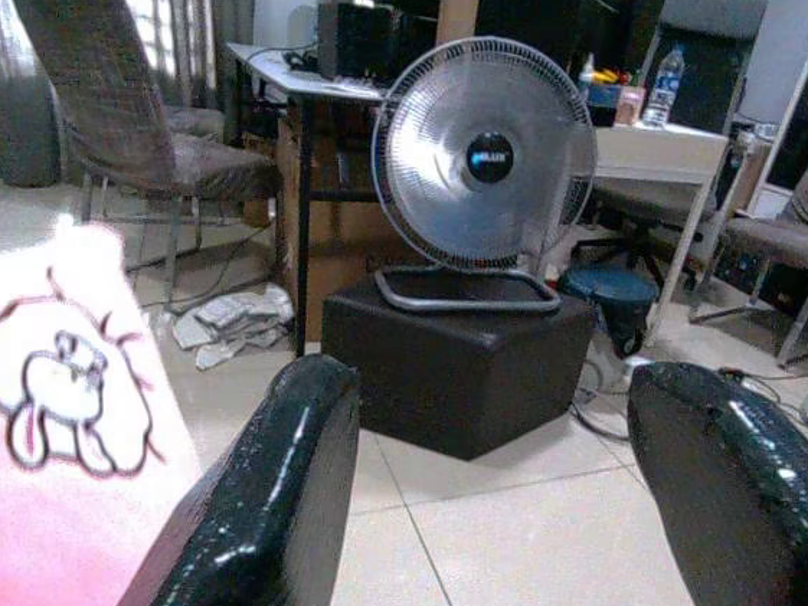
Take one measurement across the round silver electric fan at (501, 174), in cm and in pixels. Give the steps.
True span ≈ 43.0 cm
Opposite edges: (373, 173), (592, 175)
Span in pixels = sqrt((592 - 373)^2 + (175 - 173)^2) = 219 px
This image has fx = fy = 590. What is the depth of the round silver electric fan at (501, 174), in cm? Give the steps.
Distance from the camera = focal length * true span / span in pixels = 590 * 43.0 / 219 = 115.8 cm
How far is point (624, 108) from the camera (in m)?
1.413
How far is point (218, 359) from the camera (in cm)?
140.9
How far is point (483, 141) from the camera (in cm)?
110.6
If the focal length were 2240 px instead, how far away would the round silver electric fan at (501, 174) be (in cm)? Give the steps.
Distance from the camera = focal length * true span / span in pixels = 2240 * 43.0 / 219 = 439.8 cm
